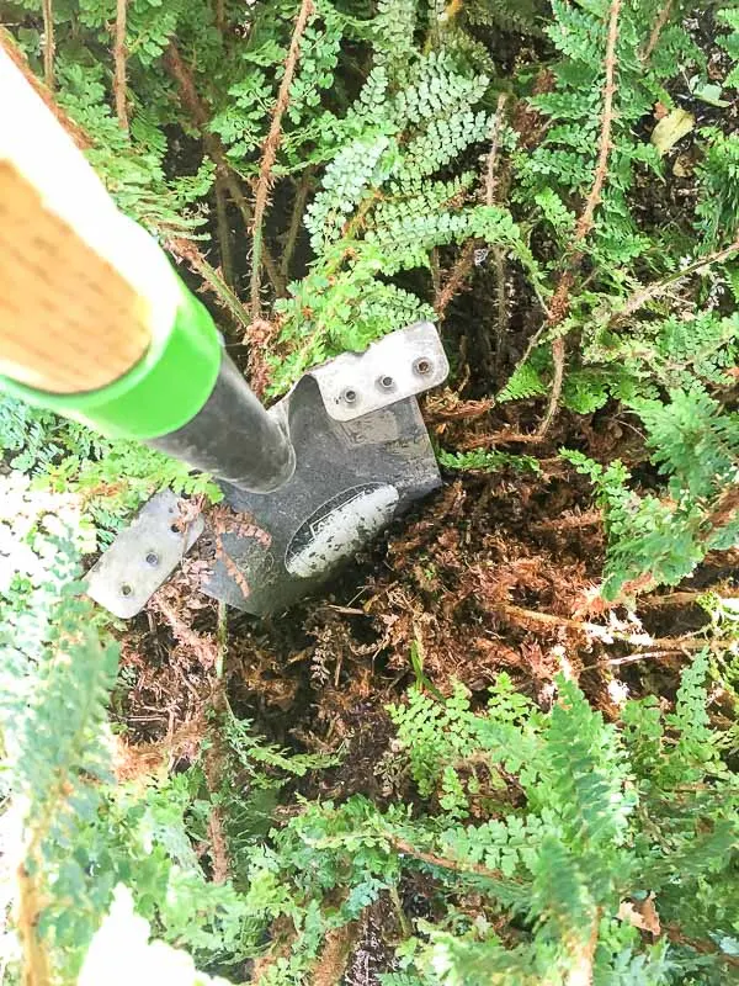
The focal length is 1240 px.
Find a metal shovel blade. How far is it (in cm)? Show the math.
Position in the image: (318, 497)
Edges: (123, 618), (446, 374)
Size in pixels = sqrt((446 - 123)^2 + (618 - 374)^2) = 405 px
Real size: about 20.0 cm
Distance from the camera = focal length * real size / size in pixels = 1240 * 20.0 / 405 = 61.2 cm
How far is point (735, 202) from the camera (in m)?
0.607
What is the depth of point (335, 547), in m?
0.644
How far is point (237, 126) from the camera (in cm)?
60.3
